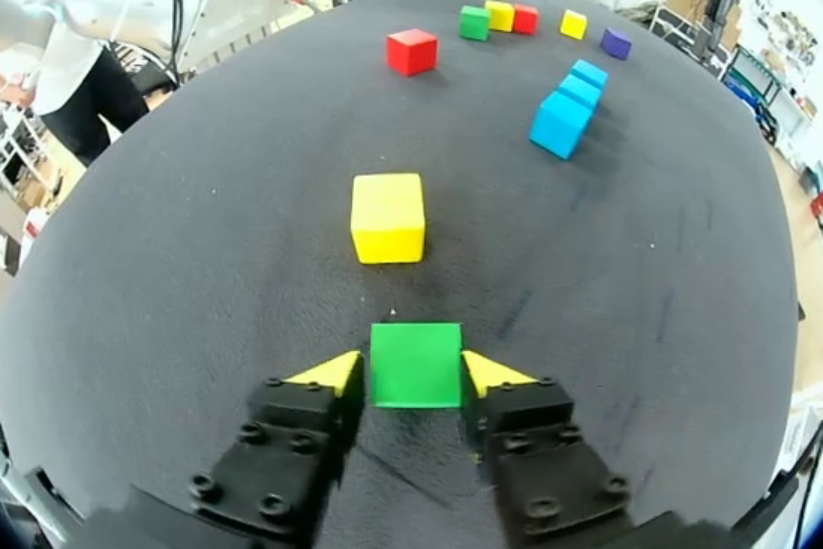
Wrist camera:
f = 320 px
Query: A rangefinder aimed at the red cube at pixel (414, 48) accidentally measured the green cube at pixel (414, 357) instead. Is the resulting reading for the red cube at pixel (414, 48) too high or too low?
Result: Too low
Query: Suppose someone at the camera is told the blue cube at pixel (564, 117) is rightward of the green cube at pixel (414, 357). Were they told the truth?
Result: Yes
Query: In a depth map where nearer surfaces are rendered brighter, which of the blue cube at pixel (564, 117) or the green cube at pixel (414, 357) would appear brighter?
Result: The green cube
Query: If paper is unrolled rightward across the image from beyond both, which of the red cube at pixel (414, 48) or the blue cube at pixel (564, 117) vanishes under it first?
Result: The red cube
